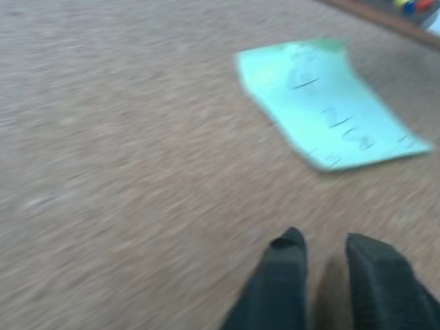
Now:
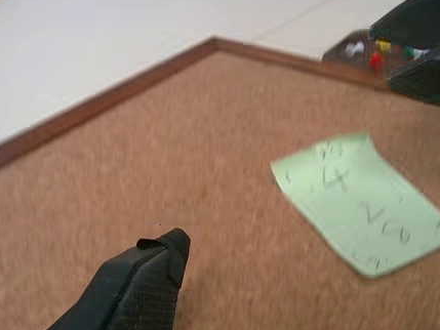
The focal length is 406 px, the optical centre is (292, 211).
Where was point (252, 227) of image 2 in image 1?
[209, 111]
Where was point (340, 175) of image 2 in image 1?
[309, 80]
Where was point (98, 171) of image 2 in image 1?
[39, 32]
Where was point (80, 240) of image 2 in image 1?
[7, 93]
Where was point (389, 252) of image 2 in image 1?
[350, 155]
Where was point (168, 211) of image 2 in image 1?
[116, 82]
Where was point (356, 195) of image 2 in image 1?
[322, 101]
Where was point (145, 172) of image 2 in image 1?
[94, 43]
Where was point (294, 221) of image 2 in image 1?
[255, 114]
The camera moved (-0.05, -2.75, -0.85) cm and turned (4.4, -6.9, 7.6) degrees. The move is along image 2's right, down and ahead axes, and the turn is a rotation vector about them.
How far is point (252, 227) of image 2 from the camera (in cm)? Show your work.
In image 1: (209, 111)
Lens distortion: small
Without the rotation = (209, 111) rotated by (-4.4, 6.9, -7.6) degrees = (250, 153)
Disparity in y = 153 - 227 = -74 px
Pixels from centre = 153 - 211 = -58 px
Depth = (focal length * move down - pixels from centre * move ahead) / disparity = (406 * (-2.75) - (-58) * (-0.85)) / (-74) = (-1116.5 - 49.3) / (-74) = -1165.8 / (-74) = 15.8 cm
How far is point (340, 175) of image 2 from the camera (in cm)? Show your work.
In image 1: (309, 80)
Lens distortion: small
Without the rotation = (309, 80) rotated by (-4.4, 6.9, -7.6) degrees = (342, 108)
Disparity in y = 108 - 175 = -67 px
Pixels from centre = 108 - 211 = -103 px
Depth = (focal length * move down - pixels from centre * move ahead) / disparity = (406 * (-2.75) - (-103) * (-0.85)) / (-67) = (-1116.5 - 87.55) / (-67) = -1204.05 / (-67) = 18.0 cm
